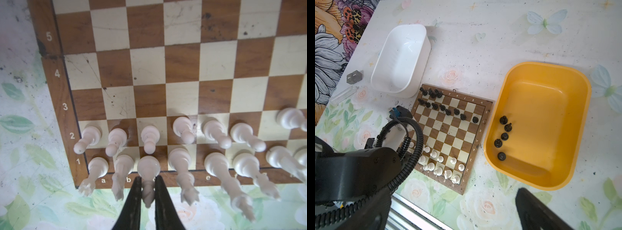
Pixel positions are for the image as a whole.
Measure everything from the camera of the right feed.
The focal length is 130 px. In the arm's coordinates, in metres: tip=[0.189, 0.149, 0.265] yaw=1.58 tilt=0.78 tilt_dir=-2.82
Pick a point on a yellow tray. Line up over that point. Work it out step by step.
Yellow tray: pixel (552, 111)
Where the gripper would land: (481, 169)
Error right in the image ≈ 0.179 m
Error up in the image ≈ 0.129 m
Image right, in the arm's axes = (cos(yaw), sin(yaw)) = (cos(1.58), sin(1.58)) = (-0.009, 1.000)
Image up, in the arm's axes = (-sin(yaw), cos(yaw)) = (-1.000, -0.009)
Move = error right × image right + error up × image up = 0.179 × (-0.009, 1.000) + 0.129 × (-1.000, -0.009) = (-0.131, 0.178) m
Goal = tip + move = (0.189, 0.149) + (-0.131, 0.178) = (0.058, 0.327) m
Distance to move = √((-0.131)² + 0.178²) = 0.221 m
Lined up to begin with (within 0.02 m)? 0.221 ≥ 0.02, so no
